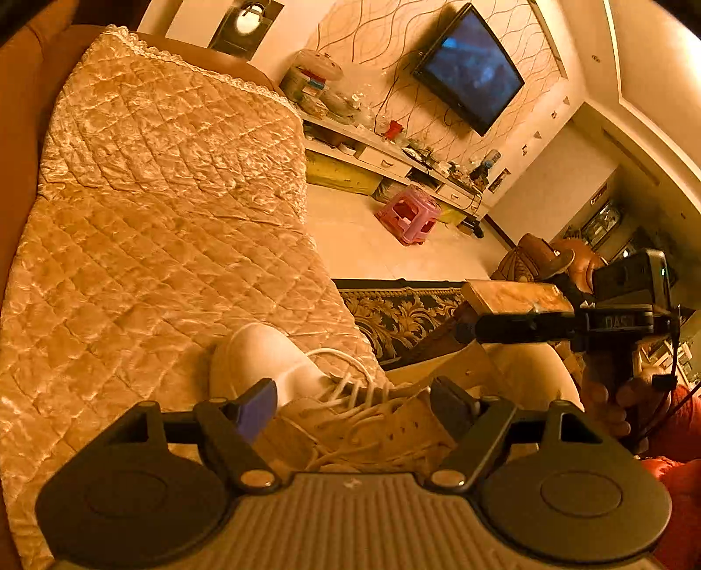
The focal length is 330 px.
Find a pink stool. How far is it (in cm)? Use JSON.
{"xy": [412, 212], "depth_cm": 184.8}
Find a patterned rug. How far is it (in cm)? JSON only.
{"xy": [395, 313], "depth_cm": 132.1}
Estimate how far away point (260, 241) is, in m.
0.48
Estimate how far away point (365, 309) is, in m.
1.22
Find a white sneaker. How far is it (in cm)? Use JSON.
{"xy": [329, 424], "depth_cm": 22.2}
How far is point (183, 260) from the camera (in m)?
0.37
